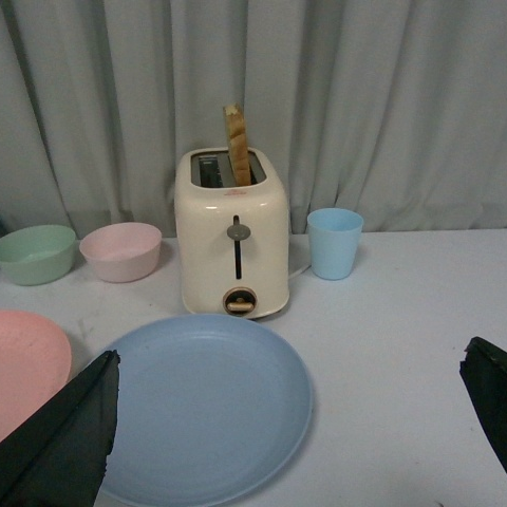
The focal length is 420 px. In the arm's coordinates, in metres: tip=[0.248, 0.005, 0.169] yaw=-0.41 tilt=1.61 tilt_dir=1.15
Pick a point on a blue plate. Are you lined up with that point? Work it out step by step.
Blue plate: at (214, 398)
Where the gripper would land if lowered straight down: below the picture
Offset right in the picture ≈ -0.039 m
Offset up in the picture ≈ 0.223 m
Picture right, in the arm's axes = (cos(yaw), sin(yaw)) = (cos(-0.41), sin(-0.41)) = (0.917, -0.399)
Picture up, in the arm's axes = (-sin(yaw), cos(yaw)) = (0.399, 0.917)
Move = offset right · picture right + offset up · picture up = -0.039 · (0.917, -0.399) + 0.223 · (0.399, 0.917) = (0.053, 0.220) m
New position = tip + move = (0.248, 0.005) + (0.053, 0.220) = (0.301, 0.225) m
Length of the move = √(0.053² + 0.220²) = 0.226 m
Lined up (within 0.02 m)? 0.226 ≥ 0.02, so no
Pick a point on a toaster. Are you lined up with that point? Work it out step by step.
Toaster: at (231, 226)
Where the gripper would land if lowered straight down: below the picture
Offset right in the picture ≈ -0.019 m
Offset up in the picture ≈ 0.320 m
Picture right, in the arm's axes = (cos(yaw), sin(yaw)) = (cos(-0.41), sin(-0.41)) = (0.917, -0.399)
Picture up, in the arm's axes = (-sin(yaw), cos(yaw)) = (0.399, 0.917)
Move = offset right · picture right + offset up · picture up = -0.019 · (0.917, -0.399) + 0.320 · (0.399, 0.917) = (0.110, 0.301) m
New position = tip + move = (0.248, 0.005) + (0.110, 0.301) = (0.358, 0.306) m
Length of the move = √(0.110² + 0.301²) = 0.320 m
Lined up (within 0.02 m)? 0.320 ≥ 0.02, so no
